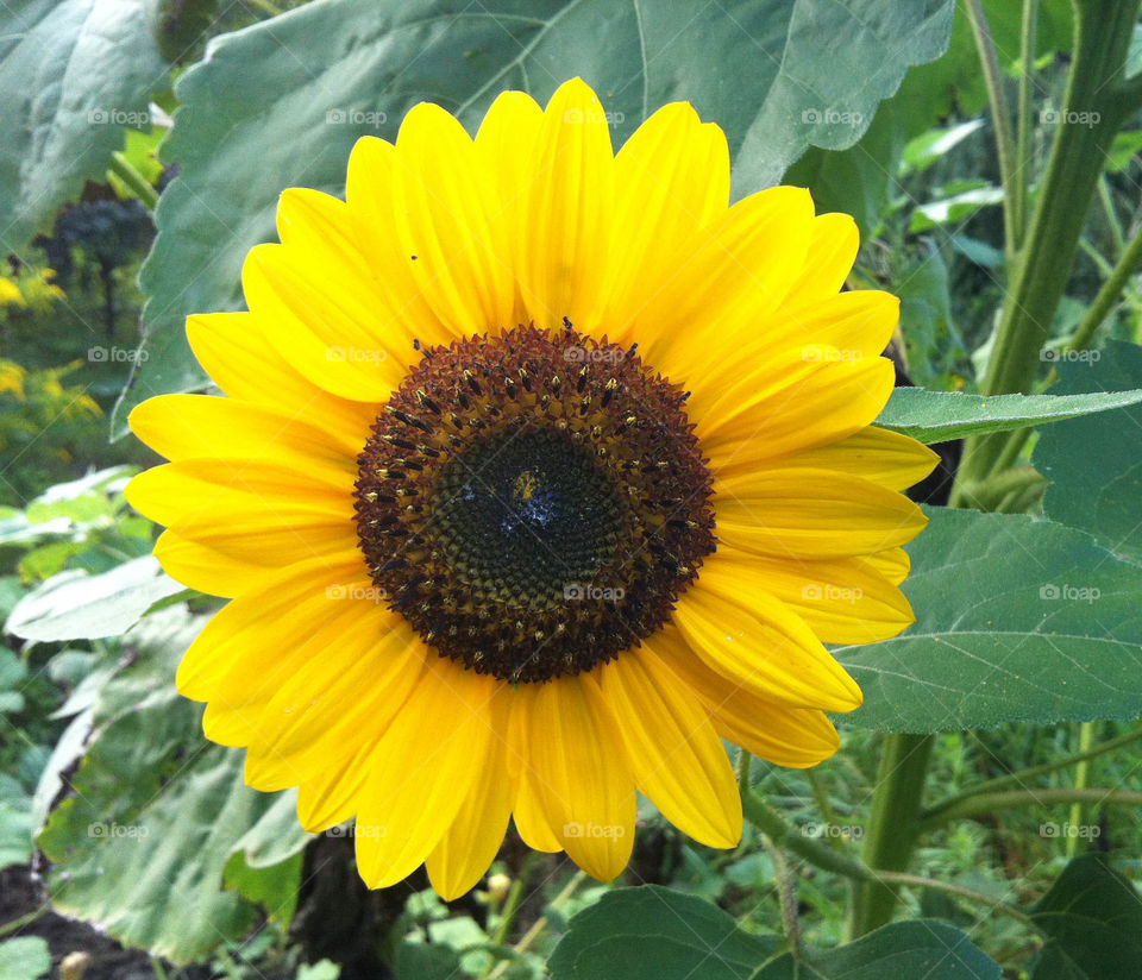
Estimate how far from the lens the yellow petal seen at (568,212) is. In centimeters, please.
26 cm

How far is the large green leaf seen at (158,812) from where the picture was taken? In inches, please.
15 in

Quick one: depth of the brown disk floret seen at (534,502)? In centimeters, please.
28 cm

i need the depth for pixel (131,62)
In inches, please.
11 in

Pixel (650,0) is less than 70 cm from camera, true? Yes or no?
Yes

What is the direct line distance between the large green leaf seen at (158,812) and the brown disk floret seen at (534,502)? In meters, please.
0.17 m

